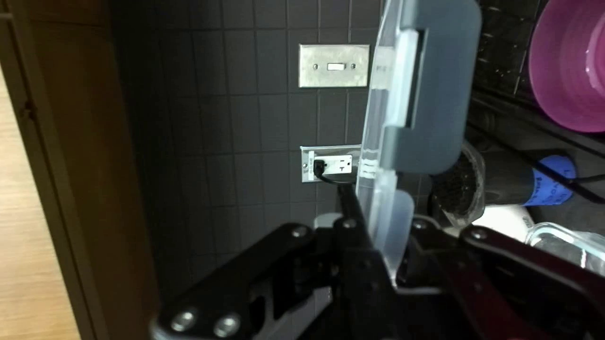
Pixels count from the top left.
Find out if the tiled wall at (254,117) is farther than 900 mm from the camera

no

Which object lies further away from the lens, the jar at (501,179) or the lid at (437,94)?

the jar

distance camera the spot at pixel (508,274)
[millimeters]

110 mm

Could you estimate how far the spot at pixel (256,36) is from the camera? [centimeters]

54 cm

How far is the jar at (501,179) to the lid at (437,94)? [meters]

0.29 m

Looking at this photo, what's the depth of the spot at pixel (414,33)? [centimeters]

12 cm

